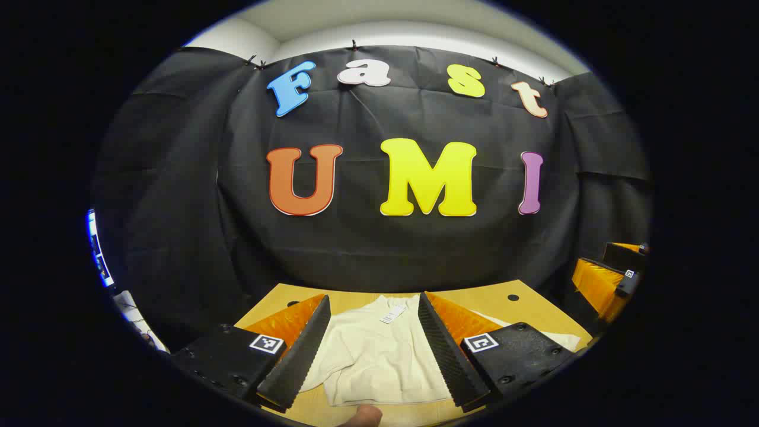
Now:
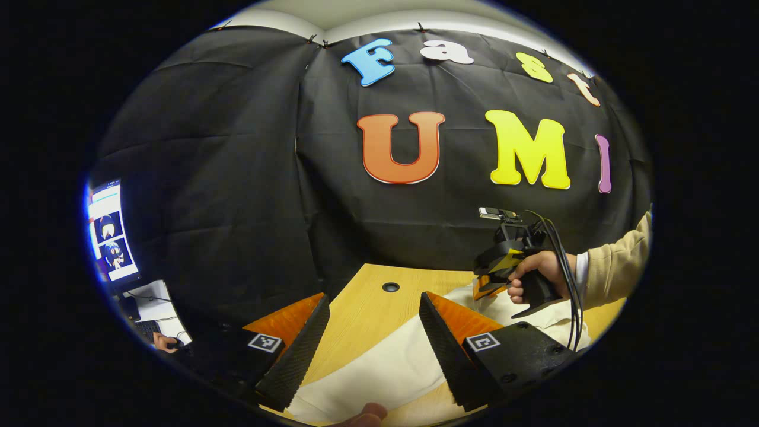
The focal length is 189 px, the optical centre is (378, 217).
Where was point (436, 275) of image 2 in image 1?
[337, 296]
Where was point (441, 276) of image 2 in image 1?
[341, 297]
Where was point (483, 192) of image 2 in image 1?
[375, 223]
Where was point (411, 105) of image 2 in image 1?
[315, 137]
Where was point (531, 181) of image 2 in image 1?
[426, 211]
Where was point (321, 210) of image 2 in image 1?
[240, 236]
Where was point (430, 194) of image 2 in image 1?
[326, 225]
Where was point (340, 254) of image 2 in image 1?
[259, 274]
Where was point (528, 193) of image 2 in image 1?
[424, 222]
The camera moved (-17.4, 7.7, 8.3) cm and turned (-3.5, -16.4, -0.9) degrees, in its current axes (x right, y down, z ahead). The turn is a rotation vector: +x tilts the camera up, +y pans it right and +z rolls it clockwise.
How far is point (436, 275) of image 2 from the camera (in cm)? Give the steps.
Same point in image 1: (337, 296)
Lens distortion: too large to triangulate
Estimated depth ≈ 61.3 cm
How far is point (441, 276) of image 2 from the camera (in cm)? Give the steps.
Same point in image 1: (341, 297)
Lens distortion: too large to triangulate
Estimated depth ≈ 59.9 cm
